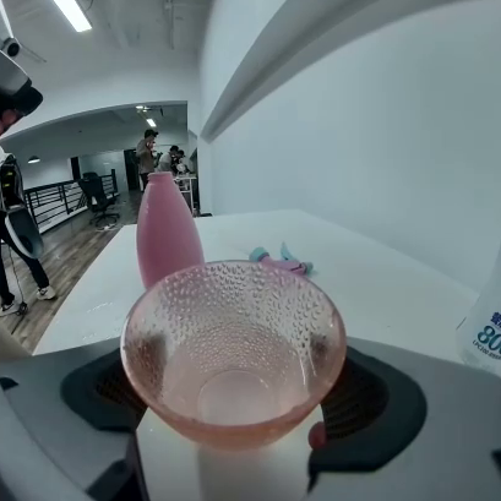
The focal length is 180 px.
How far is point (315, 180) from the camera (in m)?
0.63
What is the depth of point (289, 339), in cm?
8.6
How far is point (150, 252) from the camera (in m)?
0.20
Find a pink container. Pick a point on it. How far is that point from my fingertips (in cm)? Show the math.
Where the fingertips would meet: at (224, 333), depth: about 10.7 cm
Pink container: at (167, 235), depth: about 19.3 cm
Ahead = object depth - fingertip depth = 19.3 - 10.7 = 8.6 cm
Right of the fingertips: about -6.7 cm
Down from the fingertips: about -6.4 cm
Distance = sqrt(ahead^2 + right^2 + down^2) = sqrt(8.6^2 + (-6.7)^2 + (-6.4)^2) = 12.6 cm
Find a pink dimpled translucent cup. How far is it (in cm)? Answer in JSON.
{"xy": [234, 348], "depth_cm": 9.8}
